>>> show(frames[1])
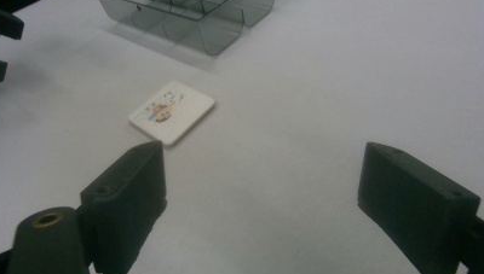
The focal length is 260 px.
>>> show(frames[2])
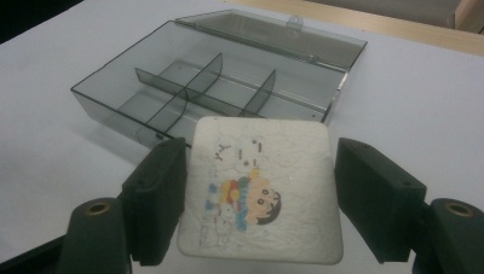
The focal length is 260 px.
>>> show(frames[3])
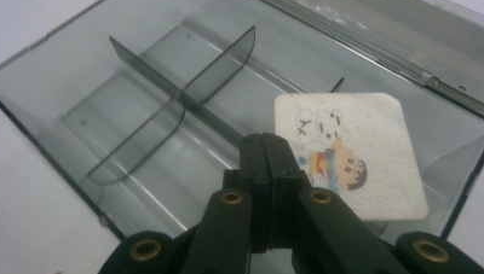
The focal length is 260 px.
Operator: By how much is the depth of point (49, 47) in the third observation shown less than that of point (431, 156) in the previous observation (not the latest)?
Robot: 1.2 inches
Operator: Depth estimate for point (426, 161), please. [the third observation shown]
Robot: 5.7 inches
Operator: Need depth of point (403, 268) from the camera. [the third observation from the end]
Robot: 5.5 inches
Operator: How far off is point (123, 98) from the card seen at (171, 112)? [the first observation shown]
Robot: 2.5 inches
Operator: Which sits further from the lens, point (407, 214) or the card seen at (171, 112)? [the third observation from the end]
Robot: the card seen at (171, 112)
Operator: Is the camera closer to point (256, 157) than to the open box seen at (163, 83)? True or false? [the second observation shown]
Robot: true
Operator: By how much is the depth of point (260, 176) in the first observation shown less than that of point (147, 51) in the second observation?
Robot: 2.9 inches
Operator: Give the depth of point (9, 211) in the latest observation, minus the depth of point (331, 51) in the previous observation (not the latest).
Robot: -6.7 inches
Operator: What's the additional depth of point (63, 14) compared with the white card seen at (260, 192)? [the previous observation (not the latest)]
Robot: 11.5 inches
